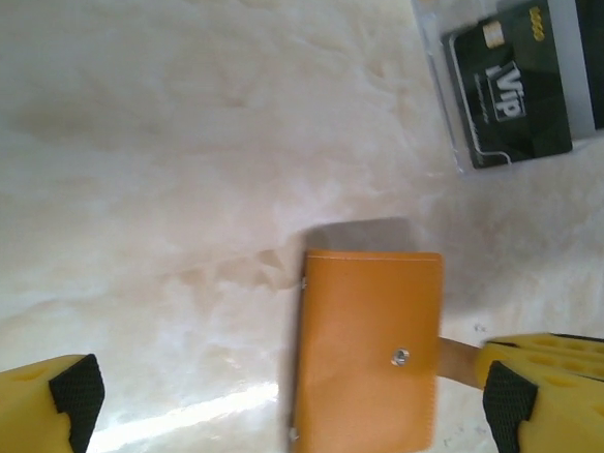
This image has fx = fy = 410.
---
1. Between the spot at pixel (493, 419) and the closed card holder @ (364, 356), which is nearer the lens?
The spot at pixel (493, 419).
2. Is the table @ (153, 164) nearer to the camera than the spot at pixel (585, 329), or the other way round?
The table @ (153, 164).
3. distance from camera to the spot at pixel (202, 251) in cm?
17cm.
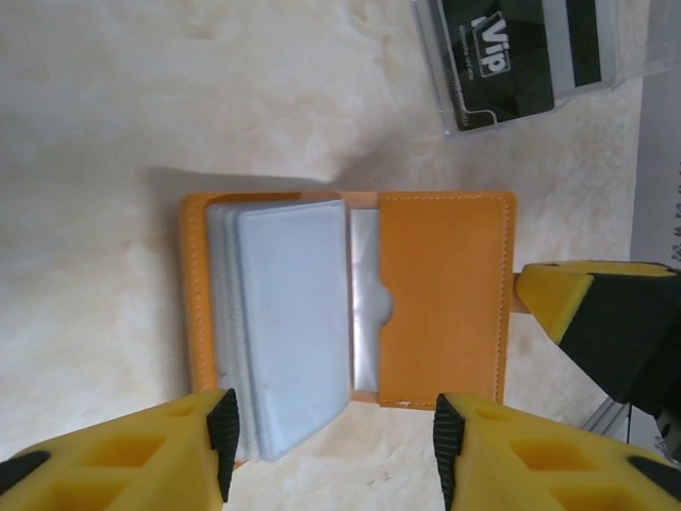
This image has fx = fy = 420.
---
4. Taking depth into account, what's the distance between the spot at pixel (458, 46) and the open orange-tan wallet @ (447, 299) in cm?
15cm.
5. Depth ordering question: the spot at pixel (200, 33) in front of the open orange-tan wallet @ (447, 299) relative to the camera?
Yes.
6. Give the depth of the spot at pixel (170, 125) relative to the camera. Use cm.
14cm.
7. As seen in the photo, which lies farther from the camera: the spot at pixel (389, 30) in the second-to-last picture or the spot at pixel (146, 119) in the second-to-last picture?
The spot at pixel (389, 30) in the second-to-last picture.
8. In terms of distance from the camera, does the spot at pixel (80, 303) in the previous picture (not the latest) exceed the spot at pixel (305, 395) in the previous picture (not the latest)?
No.
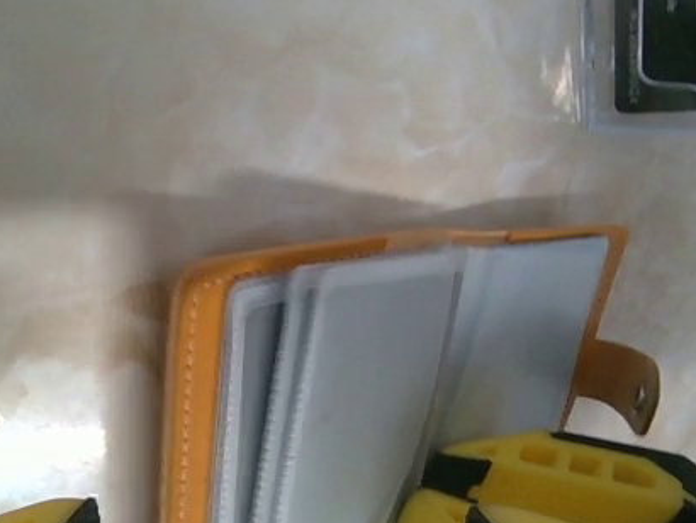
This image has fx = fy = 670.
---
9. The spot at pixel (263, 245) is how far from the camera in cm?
14cm.
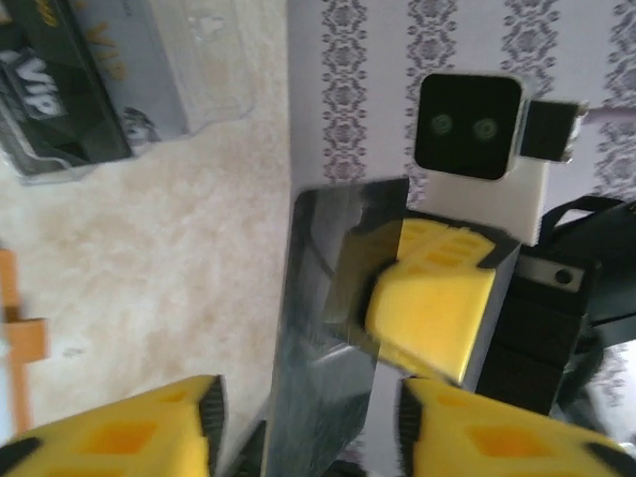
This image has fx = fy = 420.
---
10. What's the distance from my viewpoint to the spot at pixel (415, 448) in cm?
9cm.
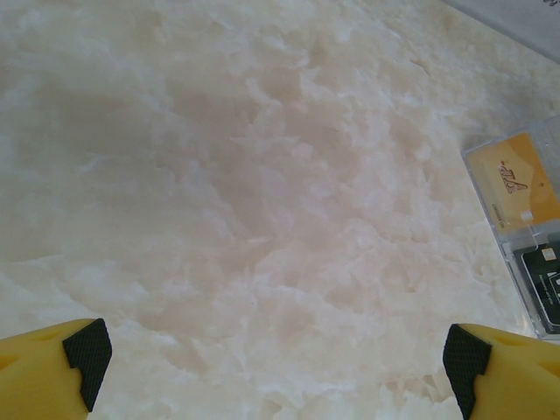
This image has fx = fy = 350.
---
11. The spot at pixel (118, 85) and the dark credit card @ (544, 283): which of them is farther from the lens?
The dark credit card @ (544, 283).
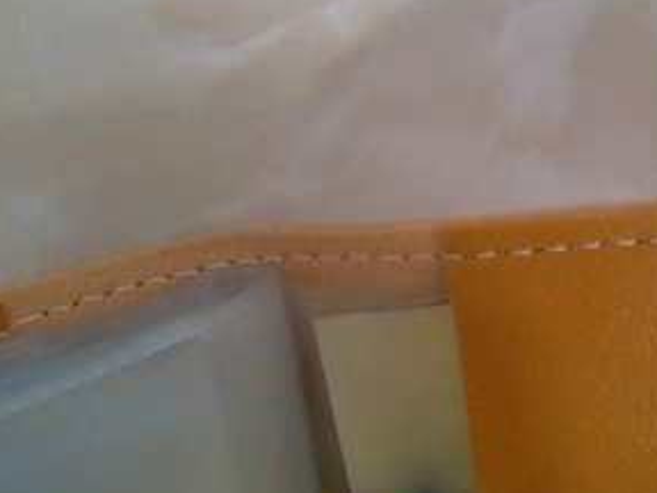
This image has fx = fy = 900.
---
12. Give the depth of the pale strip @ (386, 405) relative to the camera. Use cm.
9cm.
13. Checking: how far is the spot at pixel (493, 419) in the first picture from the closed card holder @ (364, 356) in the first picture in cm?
11cm.
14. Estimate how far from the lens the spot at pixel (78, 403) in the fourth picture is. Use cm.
26cm.
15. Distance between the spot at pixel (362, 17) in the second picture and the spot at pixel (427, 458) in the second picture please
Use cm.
26cm.
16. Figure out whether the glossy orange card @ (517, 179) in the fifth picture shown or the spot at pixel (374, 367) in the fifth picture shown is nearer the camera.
The spot at pixel (374, 367) in the fifth picture shown.
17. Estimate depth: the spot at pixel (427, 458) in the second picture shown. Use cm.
27cm.
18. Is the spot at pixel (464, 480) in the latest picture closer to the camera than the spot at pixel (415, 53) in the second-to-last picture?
Yes.
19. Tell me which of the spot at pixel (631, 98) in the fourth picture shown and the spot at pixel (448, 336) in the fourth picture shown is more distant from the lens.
The spot at pixel (631, 98) in the fourth picture shown.
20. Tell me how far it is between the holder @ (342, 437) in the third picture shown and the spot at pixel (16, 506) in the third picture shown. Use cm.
7cm.
